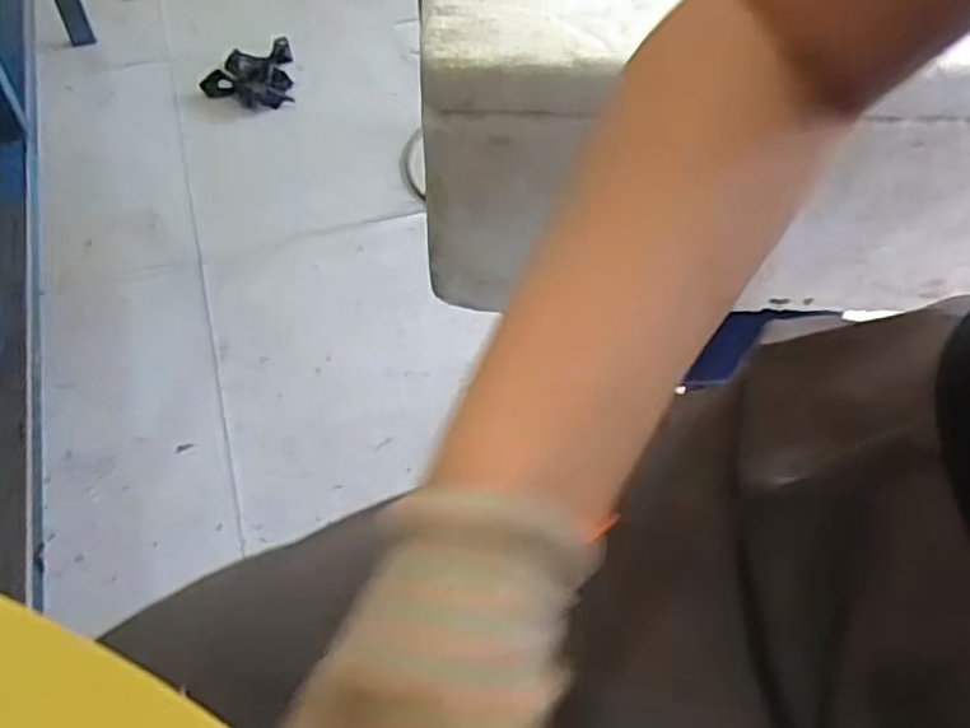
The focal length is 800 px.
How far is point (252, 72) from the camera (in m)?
1.514
